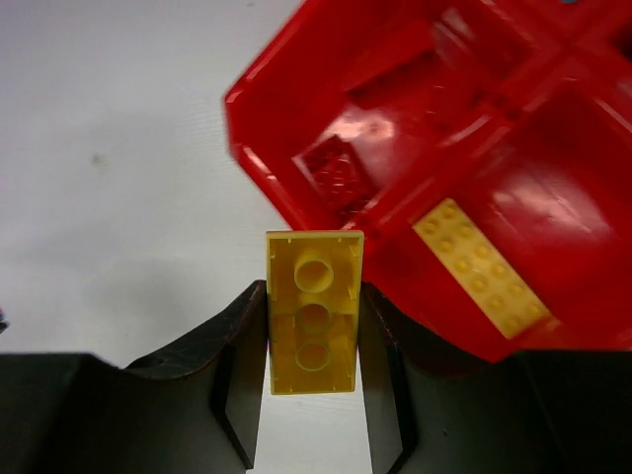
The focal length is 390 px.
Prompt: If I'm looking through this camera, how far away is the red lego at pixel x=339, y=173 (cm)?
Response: 27.3 cm

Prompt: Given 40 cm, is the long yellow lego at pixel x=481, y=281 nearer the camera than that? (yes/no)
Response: yes

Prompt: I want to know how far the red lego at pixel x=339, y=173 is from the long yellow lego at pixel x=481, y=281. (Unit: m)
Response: 0.119 m

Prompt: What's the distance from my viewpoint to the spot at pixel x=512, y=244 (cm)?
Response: 25.1 cm

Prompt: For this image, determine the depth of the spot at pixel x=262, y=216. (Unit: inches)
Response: 12.7 in

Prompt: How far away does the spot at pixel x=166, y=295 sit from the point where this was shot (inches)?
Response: 14.4 in

